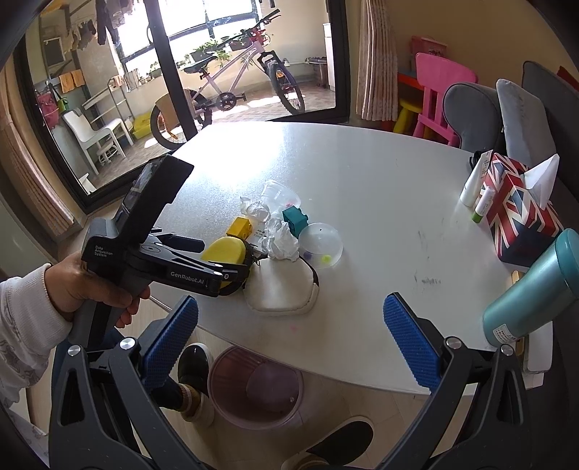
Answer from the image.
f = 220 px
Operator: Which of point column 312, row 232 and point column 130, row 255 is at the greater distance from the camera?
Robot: point column 312, row 232
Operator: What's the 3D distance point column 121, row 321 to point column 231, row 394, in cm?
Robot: 43
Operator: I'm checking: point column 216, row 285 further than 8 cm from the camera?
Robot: Yep
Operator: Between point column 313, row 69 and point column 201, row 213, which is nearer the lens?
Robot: point column 201, row 213
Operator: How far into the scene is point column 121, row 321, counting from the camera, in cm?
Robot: 17
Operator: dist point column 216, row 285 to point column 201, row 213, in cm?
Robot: 23
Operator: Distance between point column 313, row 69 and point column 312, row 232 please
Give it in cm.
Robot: 273
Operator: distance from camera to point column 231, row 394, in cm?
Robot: 45
